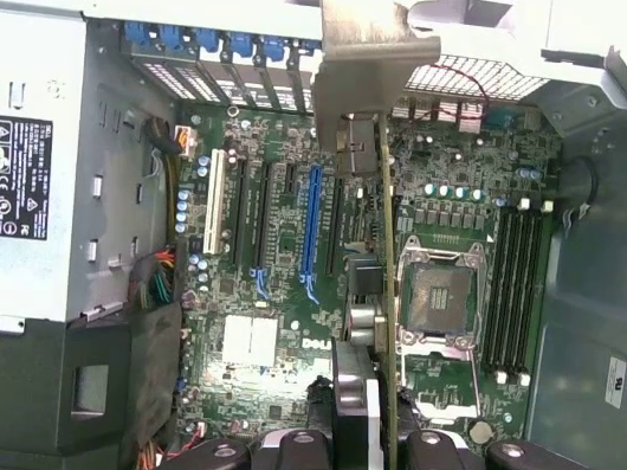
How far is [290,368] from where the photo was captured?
0.398 metres

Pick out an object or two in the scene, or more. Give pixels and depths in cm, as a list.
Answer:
- CPU socket (437, 295): 39.3 cm
- motherboard (265, 264): 39.8 cm

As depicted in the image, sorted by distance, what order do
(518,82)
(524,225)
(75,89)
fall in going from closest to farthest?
(75,89)
(518,82)
(524,225)

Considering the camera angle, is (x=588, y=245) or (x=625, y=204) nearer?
(x=625, y=204)

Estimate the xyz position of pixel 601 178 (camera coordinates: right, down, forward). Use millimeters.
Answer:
(208, -41, 327)

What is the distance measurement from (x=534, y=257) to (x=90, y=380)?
1.139 ft

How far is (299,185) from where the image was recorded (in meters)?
0.398

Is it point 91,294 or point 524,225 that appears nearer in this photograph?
point 91,294

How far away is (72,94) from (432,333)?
31.2 cm

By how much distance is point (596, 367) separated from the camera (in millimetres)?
305

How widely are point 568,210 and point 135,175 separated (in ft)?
1.097

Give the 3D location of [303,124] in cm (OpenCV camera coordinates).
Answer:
(-0.8, -9.2, 39.8)

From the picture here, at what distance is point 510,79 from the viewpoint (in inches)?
11.86

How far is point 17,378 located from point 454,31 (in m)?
0.301

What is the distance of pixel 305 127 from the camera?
0.398m

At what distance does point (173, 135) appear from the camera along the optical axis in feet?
1.288

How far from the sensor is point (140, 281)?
0.336 meters

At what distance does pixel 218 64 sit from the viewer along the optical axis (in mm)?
298
